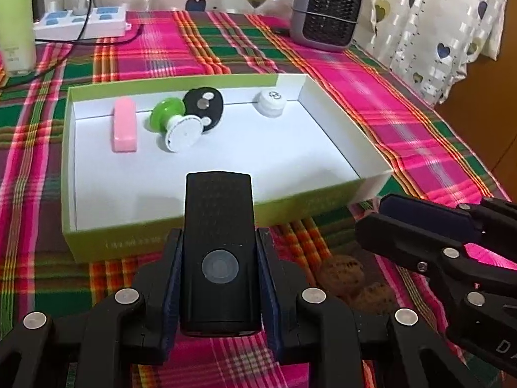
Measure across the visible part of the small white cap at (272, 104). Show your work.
Actual size ≈ 3.0 cm
Edges: (255, 97), (283, 109)
Size in the image = √((283 - 255)² + (109 - 97)²) = 30 px
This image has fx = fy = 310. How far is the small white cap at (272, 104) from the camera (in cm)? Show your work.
Depth = focal length · actual size / size in the image = 310 · 3.0 / 30 = 31.0 cm
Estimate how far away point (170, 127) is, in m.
0.227
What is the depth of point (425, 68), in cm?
79.6
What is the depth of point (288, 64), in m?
0.405
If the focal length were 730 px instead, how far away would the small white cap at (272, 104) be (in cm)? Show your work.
Depth = focal length · actual size / size in the image = 730 · 3.0 / 30 = 73.0 cm
